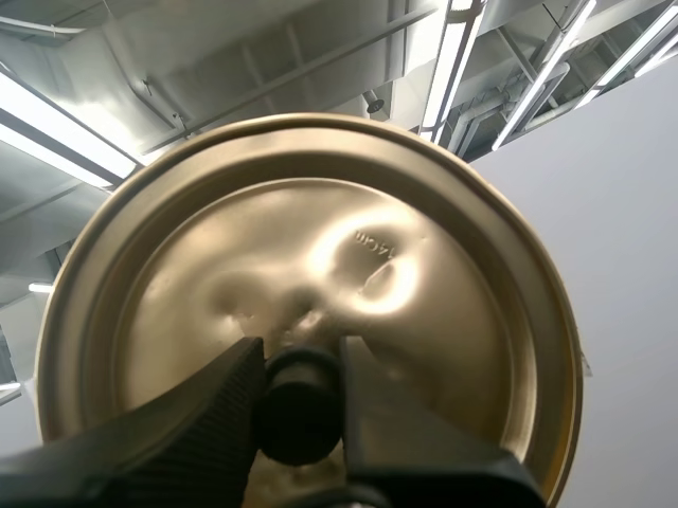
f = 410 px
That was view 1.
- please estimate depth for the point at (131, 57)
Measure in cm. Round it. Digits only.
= 173
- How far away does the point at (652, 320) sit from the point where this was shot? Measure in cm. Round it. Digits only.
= 42
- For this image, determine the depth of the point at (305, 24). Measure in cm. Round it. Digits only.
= 186
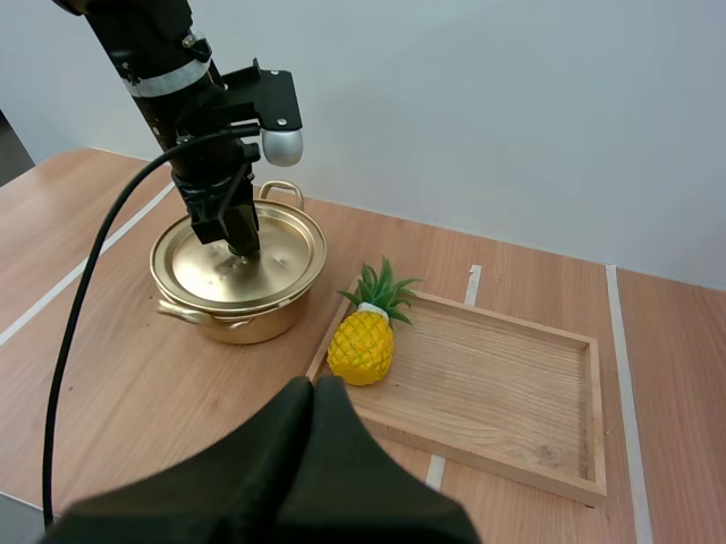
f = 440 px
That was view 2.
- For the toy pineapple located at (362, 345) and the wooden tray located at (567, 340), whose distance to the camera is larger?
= wooden tray
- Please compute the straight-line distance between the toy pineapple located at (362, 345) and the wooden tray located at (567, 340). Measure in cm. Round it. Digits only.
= 22
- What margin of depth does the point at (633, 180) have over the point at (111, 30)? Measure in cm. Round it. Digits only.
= 23
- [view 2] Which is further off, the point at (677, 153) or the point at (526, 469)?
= point at (677, 153)
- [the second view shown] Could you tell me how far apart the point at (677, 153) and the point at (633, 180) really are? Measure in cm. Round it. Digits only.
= 5
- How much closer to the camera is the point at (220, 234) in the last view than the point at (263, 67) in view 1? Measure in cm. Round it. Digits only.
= 164
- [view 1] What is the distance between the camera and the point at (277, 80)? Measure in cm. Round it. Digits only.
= 209
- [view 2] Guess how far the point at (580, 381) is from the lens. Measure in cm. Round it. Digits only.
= 42
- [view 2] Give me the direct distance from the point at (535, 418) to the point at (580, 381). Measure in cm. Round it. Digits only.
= 7
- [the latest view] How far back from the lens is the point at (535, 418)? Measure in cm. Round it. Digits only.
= 39
